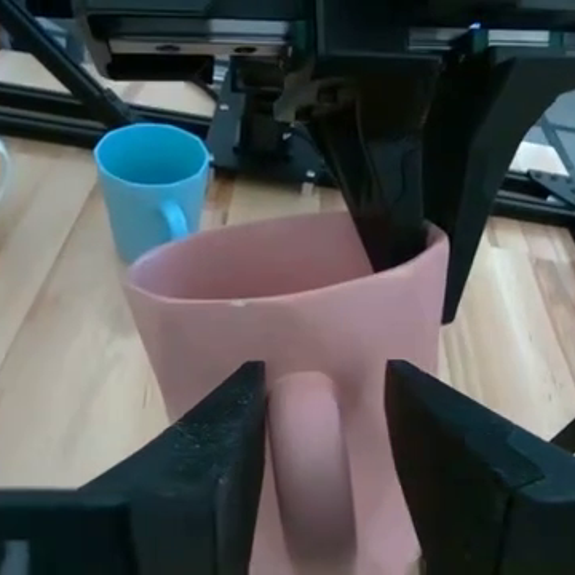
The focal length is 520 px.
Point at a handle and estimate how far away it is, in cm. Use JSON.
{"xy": [305, 422], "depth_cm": 10.0}
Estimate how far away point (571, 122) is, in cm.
283.6
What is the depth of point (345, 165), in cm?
15.6
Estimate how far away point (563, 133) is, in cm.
273.9
